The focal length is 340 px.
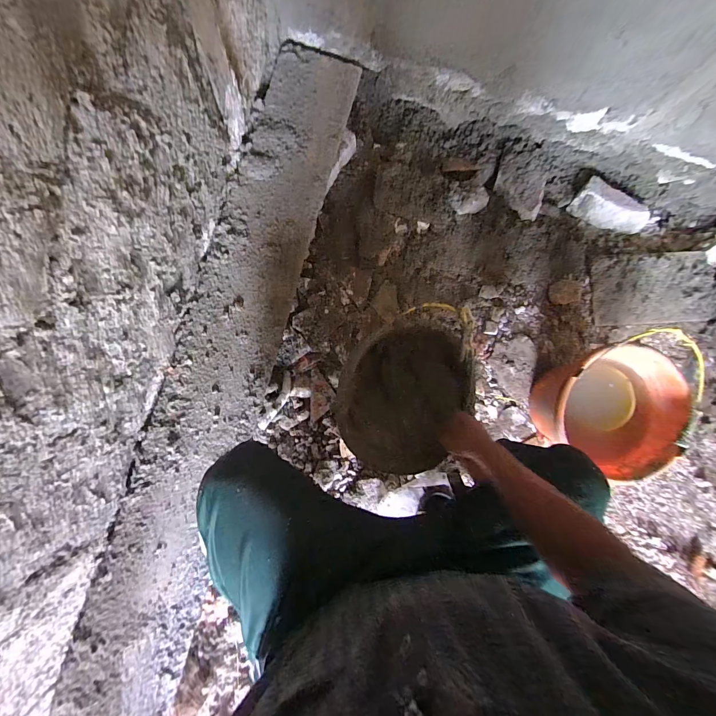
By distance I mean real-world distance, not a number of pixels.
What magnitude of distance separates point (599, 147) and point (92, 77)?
1076 millimetres

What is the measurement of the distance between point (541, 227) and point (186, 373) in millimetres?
959

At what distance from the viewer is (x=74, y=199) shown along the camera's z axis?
398 mm

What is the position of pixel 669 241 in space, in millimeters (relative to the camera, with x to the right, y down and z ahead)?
(863, -322, 945)

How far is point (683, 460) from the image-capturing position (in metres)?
0.858

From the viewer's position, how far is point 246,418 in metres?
0.725

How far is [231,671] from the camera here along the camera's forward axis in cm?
72.4

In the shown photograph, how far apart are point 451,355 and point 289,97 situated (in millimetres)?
727

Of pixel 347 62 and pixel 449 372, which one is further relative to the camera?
pixel 347 62

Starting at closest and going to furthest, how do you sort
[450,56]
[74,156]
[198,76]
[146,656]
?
1. [74,156]
2. [198,76]
3. [146,656]
4. [450,56]

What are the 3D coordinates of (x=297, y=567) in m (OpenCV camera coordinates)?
(-0.082, 0.282, 0.460)

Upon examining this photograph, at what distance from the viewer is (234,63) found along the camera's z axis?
0.673 meters

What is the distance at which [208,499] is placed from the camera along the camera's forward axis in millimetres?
481

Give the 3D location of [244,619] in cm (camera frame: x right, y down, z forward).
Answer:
(-15.3, 35.1, 46.0)

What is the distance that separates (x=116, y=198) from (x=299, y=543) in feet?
1.715

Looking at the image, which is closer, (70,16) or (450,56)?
(70,16)

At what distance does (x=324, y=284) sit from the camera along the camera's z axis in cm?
86.2

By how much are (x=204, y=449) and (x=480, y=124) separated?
3.473 ft

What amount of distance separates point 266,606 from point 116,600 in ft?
1.358

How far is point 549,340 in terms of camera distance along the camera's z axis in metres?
0.878

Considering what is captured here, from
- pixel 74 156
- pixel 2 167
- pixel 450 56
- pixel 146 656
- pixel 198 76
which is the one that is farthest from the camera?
pixel 450 56

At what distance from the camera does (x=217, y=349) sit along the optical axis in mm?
741

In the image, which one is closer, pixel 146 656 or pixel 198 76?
pixel 198 76
